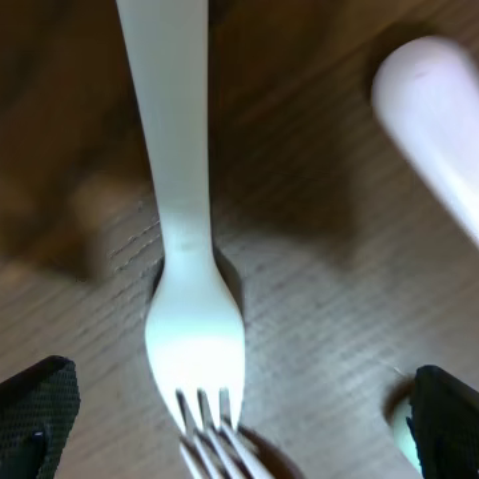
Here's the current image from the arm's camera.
Prompt: In a horizontally flipped copy of this image, which side of the fork at <193, 330> would the white spoon at <435, 107> be on, right or left?
Response: left

Prompt: Does the white spoon at <435, 107> appear somewhere other than left of the photo's centre?
Response: yes

